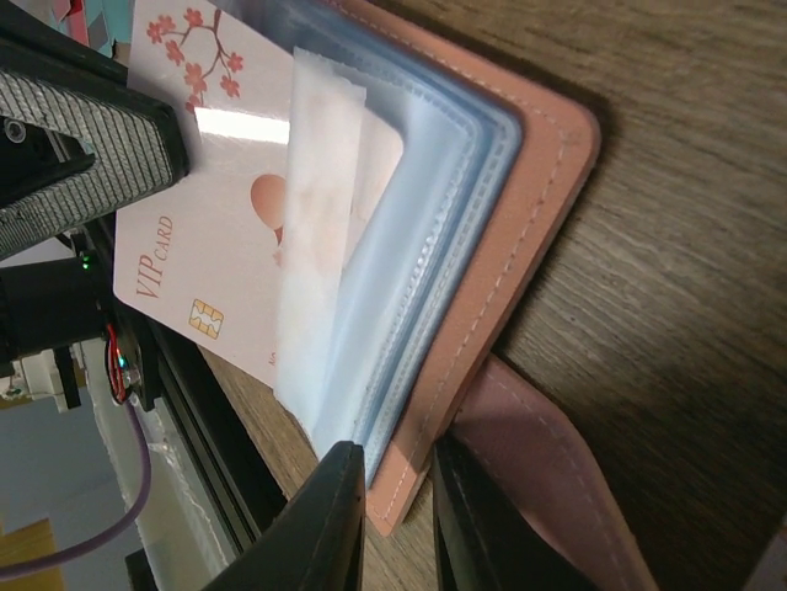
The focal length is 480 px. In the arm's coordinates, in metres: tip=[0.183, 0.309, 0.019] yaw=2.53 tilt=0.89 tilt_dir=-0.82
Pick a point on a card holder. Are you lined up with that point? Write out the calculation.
Card holder: at (541, 185)
Going straight down, the gripper lands at: (409, 463)
Error right in the picture ≈ 0.024 m
Error up in the picture ≈ 0.056 m
Picture right, in the arm's axes = (cos(yaw), sin(yaw)) = (cos(2.53), sin(2.53)) = (-0.819, 0.574)
Picture up, in the arm's axes = (-sin(yaw), cos(yaw)) = (-0.574, -0.819)
Move = error right * picture right + error up * picture up = 0.024 * (-0.819, 0.574) + 0.056 * (-0.574, -0.819) = (-0.052, -0.032) m
Goal = tip + move = (0.183, 0.309) + (-0.052, -0.032) = (0.131, 0.277) m
Distance to move = sqrt((-0.052)^2 + (-0.032)^2) = 0.061 m
Lined up (within 0.02 m)? 0.061 >= 0.02, so no
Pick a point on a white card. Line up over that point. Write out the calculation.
White card: at (209, 234)
Going straight down, the gripper lands at: (409, 463)
Error right in the picture ≈ -0.048 m
Error up in the picture ≈ 0.043 m
Picture right, in the arm's axes = (cos(yaw), sin(yaw)) = (cos(2.53), sin(2.53)) = (-0.819, 0.574)
Picture up, in the arm's axes = (-sin(yaw), cos(yaw)) = (-0.574, -0.819)
Move = error right * picture right + error up * picture up = -0.048 * (-0.819, 0.574) + 0.043 * (-0.574, -0.819) = (0.015, -0.063) m
Goal = tip + move = (0.183, 0.309) + (0.015, -0.063) = (0.198, 0.246) m
Distance to move = sqrt(0.015^2 + (-0.063)^2) = 0.065 m
Lined up before moving (within 0.02 m)? 0.065 >= 0.02, so no
